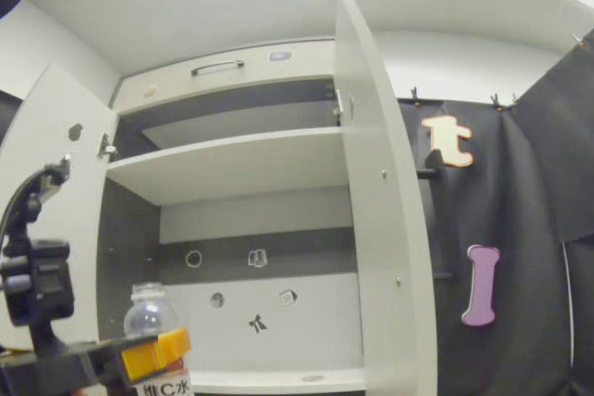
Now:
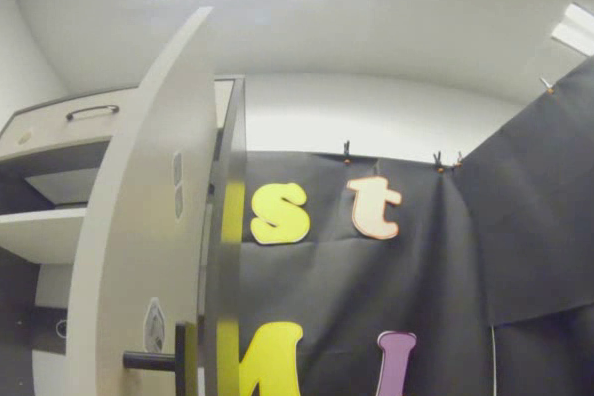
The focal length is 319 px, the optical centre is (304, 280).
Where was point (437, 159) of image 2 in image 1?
[495, 100]
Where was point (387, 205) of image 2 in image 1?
[459, 139]
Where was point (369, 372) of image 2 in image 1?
[462, 284]
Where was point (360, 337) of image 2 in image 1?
[451, 254]
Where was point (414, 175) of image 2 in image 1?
[478, 114]
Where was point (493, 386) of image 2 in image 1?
[568, 297]
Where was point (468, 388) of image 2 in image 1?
[548, 298]
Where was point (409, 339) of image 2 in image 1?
[493, 253]
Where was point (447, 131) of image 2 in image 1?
[501, 76]
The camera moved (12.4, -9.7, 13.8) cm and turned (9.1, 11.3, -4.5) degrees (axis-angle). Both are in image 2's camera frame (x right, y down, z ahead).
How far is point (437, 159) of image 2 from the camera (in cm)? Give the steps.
Same point in image 1: (495, 100)
Lens distortion: too large to triangulate
Estimated depth ≈ 109.4 cm
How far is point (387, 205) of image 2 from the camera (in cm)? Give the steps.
Same point in image 1: (459, 139)
Lens distortion: too large to triangulate
Estimated depth ≈ 99.6 cm
